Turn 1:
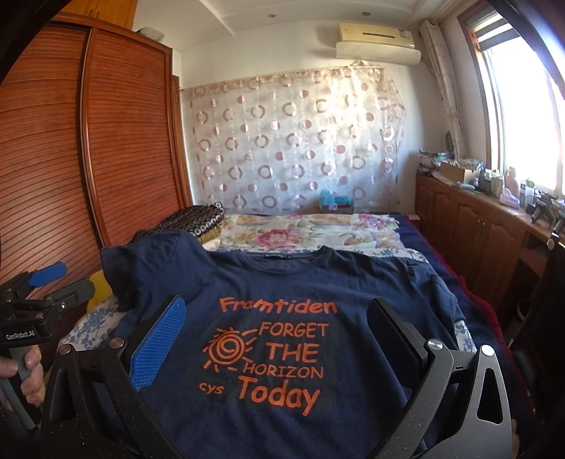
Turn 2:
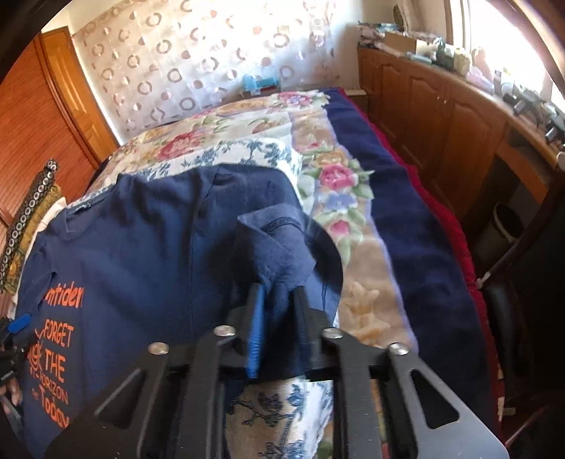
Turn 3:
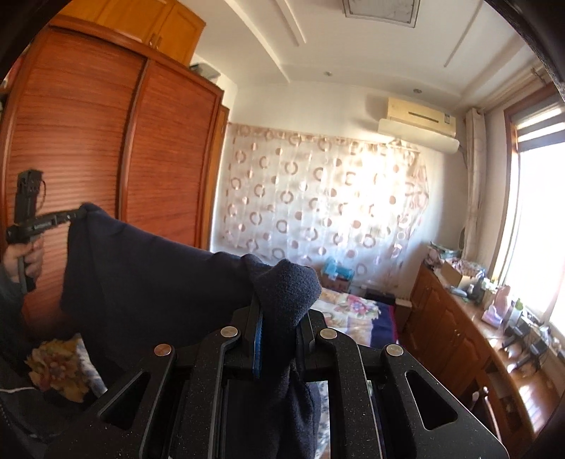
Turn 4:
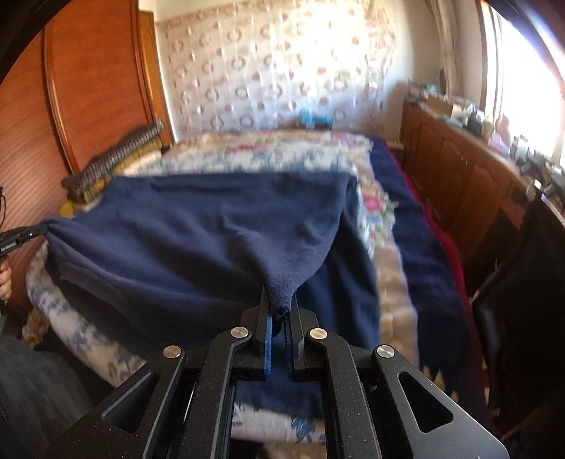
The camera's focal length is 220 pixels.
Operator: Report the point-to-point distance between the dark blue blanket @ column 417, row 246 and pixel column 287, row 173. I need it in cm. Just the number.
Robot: 49
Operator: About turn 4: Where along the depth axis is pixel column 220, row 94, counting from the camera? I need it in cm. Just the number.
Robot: 178
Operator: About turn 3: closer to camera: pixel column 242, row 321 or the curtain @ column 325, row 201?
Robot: pixel column 242, row 321
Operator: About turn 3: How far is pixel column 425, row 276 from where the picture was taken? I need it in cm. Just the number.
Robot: 172
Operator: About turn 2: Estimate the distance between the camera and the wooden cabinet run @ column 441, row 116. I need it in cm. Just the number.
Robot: 72
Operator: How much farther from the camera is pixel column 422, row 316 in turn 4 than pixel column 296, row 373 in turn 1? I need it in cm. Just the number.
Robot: 18
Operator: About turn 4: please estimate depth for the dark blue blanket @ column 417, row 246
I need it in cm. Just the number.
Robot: 55
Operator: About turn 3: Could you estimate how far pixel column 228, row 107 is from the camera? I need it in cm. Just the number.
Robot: 224
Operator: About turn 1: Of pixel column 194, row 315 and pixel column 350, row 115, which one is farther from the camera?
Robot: pixel column 350, row 115
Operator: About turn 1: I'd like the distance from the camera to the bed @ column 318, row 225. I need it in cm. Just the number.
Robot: 134
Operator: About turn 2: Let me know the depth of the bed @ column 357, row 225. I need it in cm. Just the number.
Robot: 46
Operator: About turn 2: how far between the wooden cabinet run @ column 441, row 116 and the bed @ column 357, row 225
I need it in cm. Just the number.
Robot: 89
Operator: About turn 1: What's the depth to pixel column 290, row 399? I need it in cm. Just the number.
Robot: 18
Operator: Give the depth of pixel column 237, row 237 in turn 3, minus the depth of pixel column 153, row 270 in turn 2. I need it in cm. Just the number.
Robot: 238
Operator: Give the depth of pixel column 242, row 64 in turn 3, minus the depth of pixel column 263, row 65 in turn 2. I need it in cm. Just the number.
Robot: 31
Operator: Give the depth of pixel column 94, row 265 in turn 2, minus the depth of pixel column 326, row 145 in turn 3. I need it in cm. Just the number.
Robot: -187
